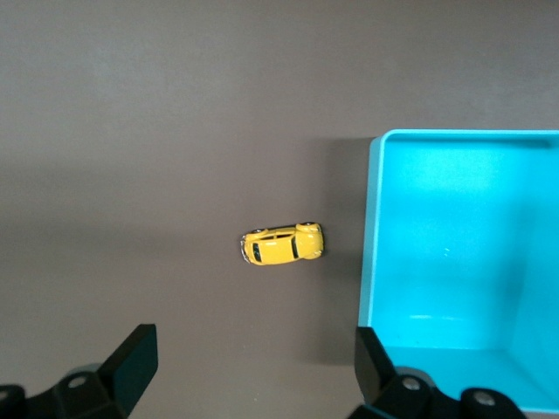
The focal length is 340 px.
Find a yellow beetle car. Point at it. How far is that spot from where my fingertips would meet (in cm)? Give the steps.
Where the fingertips would meet: at (259, 333), depth ≈ 16.4 cm
Yellow beetle car: at (288, 243), depth ≈ 43.2 cm
Forward = object depth - fingertip depth = 43.2 - 16.4 = 26.8 cm
Right of the fingertips ≈ 2.0 cm
Down from the fingertips ≈ -1.7 cm
Total distance = √(forward² + right² + down²) = √(26.8² + 2.0² + (-1.7)²) = 26.9 cm
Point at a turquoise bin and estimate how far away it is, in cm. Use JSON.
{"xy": [460, 281], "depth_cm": 46.5}
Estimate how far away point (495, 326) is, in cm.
47.5
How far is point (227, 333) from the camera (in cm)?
50.5
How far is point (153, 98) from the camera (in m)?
0.431
